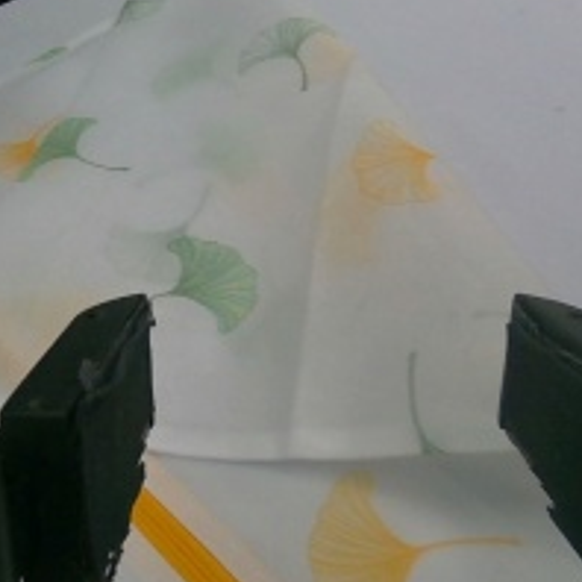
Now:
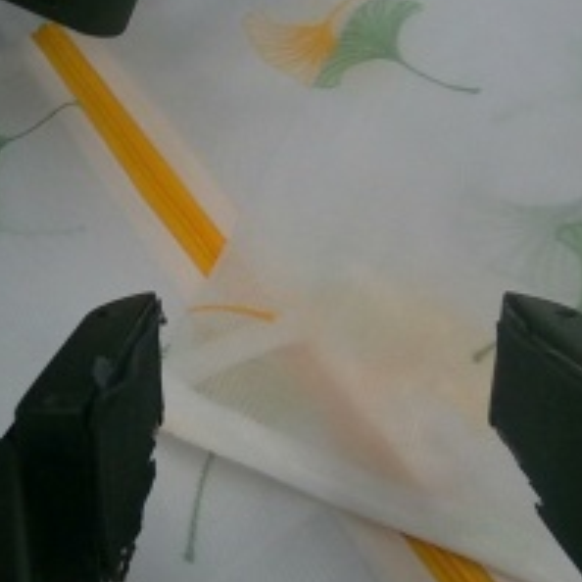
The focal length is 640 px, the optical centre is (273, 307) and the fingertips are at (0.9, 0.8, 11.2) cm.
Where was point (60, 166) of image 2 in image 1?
out of view
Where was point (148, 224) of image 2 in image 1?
out of view
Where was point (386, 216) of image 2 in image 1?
[59, 252]
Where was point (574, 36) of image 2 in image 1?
[192, 128]
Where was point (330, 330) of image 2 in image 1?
[14, 326]
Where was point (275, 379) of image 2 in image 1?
out of view
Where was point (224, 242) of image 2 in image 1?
out of view
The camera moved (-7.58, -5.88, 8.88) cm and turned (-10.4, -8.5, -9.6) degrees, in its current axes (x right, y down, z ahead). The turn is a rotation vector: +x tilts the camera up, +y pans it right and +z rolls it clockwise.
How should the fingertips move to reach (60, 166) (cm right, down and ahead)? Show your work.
Match in image 1: out of view, so can't triangulate
Depth ≈ 21.4 cm
Right of the camera = (x − centre x) × depth / focal length = (60 − 273) × 21.4 / 640 = -7.1 cm
Down from the camera = (y − centre y) × depth / focal length = (166 − 307) × 21.4 / 640 = -4.7 cm
Offset = (right, down, depth) − fingertips = (-7.1, -4.7, 21.4) − (0.9, 0.8, 11.2) = (-8.0, -5.5, 10.2) cm
Is that point where the fingertips would close? no
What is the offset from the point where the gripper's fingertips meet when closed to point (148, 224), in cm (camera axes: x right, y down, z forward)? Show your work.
Match in image 1: out of view, so can't triangulate
Depth ≈ 19.9 cm
Right of the camera = (x − centre x) × depth / focal length = (148 − 273) × 19.9 / 640 = -3.9 cm
Down from the camera = (y − centre y) × depth / focal length = (224 − 307) × 19.9 / 640 = -2.6 cm
Offset = (right, down, depth) − fingertips = (-3.9, -2.6, 19.9) − (0.9, 0.8, 11.2) = (-4.8, -3.4, 8.7) cm
Is that point where the fingertips would close? no
